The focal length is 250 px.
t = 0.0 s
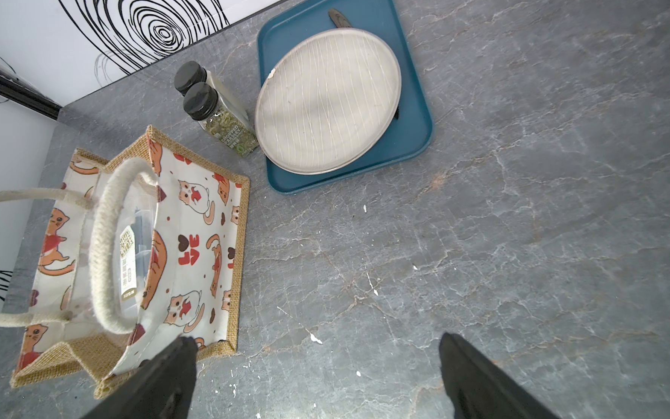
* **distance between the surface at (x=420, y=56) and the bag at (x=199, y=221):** 13.1 inches
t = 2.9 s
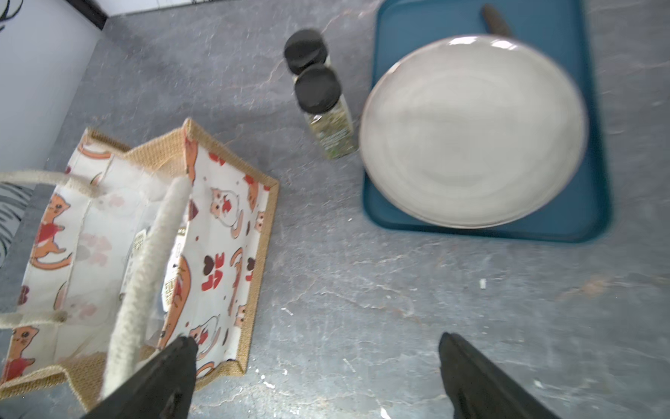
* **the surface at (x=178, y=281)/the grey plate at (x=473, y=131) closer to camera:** the surface at (x=178, y=281)
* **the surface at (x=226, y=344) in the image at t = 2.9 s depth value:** 10.8 inches
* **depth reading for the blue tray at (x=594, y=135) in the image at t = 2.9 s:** 10.2 inches
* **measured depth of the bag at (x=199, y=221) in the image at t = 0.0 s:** 10.4 inches
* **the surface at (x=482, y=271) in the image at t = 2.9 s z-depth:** 10.3 inches
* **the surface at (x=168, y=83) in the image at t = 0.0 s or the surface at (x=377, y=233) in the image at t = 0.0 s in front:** the surface at (x=377, y=233) in the image at t = 0.0 s
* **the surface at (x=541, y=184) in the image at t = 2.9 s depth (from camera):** 9.7 inches
